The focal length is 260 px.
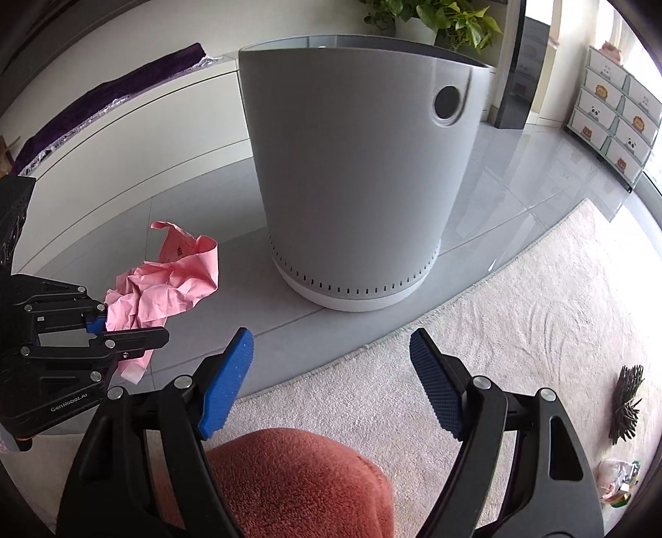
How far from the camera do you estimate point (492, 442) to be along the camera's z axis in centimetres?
4.3

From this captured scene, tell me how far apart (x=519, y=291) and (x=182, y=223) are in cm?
60.6

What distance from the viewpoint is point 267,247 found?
1.265 ft

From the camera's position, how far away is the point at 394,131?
5.30 inches

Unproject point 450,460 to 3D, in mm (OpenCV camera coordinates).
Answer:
(135, 219, 201)

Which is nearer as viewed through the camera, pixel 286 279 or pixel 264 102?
pixel 264 102

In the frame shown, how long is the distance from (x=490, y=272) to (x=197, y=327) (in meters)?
0.450

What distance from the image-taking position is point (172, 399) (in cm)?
6.3

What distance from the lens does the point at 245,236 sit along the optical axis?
0.401m

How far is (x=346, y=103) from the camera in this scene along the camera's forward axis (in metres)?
0.123

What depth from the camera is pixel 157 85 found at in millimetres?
336

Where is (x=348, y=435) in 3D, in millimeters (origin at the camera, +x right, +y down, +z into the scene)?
(19, 182, 230)

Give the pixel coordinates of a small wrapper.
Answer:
(619, 479)

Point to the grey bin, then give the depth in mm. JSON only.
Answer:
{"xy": [356, 173], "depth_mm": 163}

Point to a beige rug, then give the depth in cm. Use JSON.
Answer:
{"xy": [517, 314], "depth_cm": 30.0}

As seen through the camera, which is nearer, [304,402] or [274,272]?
[304,402]

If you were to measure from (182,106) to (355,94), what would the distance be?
464 millimetres

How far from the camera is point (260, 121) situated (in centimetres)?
16.3

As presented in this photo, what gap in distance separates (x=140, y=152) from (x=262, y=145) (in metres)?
0.437

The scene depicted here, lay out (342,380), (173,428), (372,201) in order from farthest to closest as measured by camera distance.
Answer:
(342,380) → (372,201) → (173,428)

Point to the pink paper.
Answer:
(166, 280)
